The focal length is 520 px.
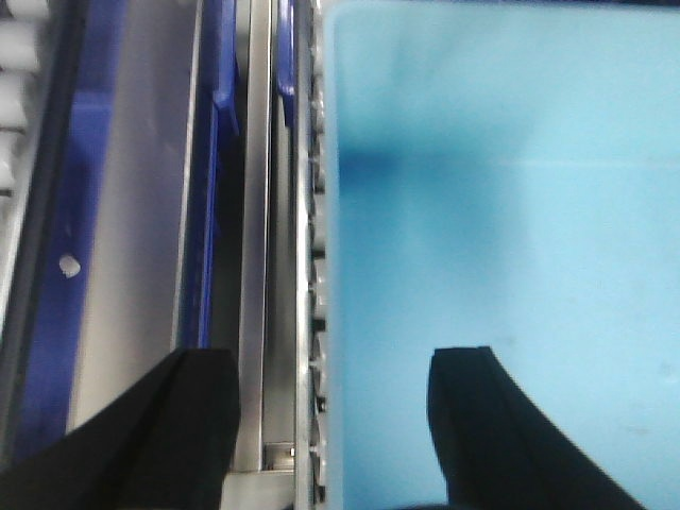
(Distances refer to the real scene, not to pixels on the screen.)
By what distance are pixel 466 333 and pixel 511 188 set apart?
78 millimetres

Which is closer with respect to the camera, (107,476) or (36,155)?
(107,476)

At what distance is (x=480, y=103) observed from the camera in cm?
22.3

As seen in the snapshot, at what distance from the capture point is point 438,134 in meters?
0.242

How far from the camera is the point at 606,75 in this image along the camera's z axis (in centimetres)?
21.2

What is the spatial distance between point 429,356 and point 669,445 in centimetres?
11.0

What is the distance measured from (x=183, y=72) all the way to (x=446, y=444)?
214 millimetres

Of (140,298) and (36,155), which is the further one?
(36,155)

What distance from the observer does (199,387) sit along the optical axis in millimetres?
95

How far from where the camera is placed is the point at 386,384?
235 mm

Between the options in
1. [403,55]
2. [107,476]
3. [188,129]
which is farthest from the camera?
[188,129]

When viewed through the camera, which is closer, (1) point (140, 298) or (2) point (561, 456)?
(2) point (561, 456)

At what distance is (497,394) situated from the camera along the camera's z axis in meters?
0.092

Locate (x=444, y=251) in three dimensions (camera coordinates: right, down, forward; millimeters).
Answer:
(57, 10, 248)

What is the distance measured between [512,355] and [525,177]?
0.287 ft

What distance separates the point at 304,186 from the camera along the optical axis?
24.3 cm

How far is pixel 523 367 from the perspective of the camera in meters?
0.239

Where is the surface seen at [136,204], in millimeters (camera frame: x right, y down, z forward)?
(-80, -11, 226)

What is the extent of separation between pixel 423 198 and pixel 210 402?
18.3 centimetres

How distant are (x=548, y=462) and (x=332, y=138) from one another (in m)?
0.116

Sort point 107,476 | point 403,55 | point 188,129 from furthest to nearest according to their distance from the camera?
point 188,129, point 403,55, point 107,476

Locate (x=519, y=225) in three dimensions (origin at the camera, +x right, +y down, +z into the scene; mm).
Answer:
(95, -3, 257)

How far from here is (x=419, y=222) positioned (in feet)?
0.829
